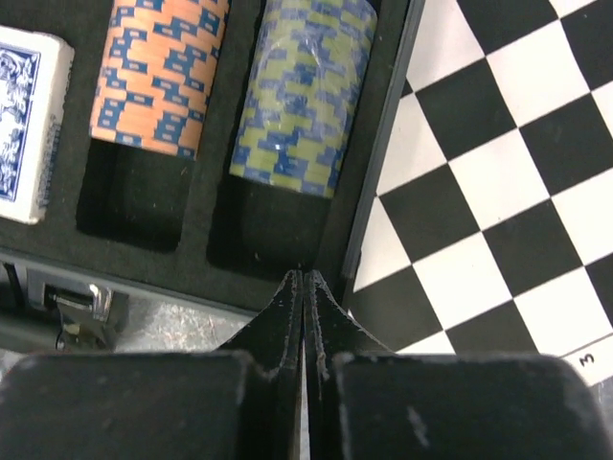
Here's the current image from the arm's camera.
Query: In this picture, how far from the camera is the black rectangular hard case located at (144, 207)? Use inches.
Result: Around 6.9 inches.
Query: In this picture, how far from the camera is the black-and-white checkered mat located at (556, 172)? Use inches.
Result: Around 7.7 inches.
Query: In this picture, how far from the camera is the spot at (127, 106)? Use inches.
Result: Around 5.3 inches.
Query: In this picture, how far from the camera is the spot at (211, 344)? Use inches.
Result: Around 8.4 inches.
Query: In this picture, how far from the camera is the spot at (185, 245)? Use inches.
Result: Around 6.1 inches.
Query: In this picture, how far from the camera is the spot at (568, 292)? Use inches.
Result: Around 7.9 inches.
